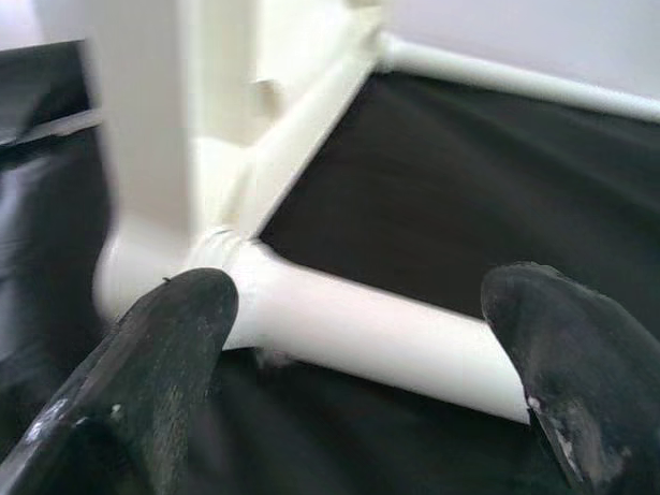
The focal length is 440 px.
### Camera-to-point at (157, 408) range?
About 6 cm from the camera.

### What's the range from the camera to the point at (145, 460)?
Roughly 6 cm.

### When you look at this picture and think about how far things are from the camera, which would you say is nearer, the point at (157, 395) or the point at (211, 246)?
Should be the point at (157, 395).

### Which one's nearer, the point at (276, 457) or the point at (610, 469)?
The point at (610, 469) is the nearer one.

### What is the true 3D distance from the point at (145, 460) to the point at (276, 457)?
It comes to 12 cm.

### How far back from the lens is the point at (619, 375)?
6 cm or so.

